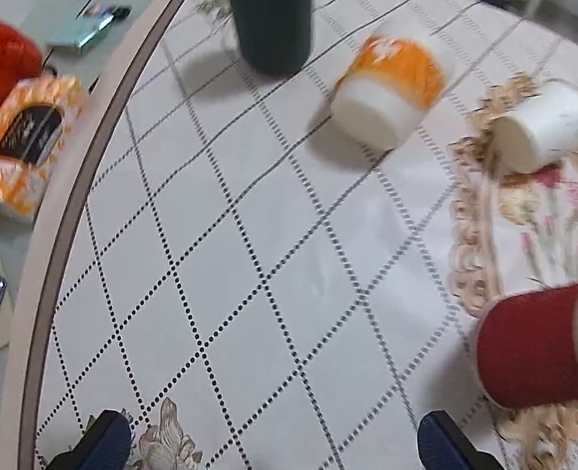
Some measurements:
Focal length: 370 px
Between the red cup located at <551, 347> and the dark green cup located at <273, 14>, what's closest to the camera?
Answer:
The red cup.
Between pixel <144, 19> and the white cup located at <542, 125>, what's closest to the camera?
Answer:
The white cup located at <542, 125>.
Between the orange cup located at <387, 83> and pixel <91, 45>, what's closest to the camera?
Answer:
The orange cup located at <387, 83>.
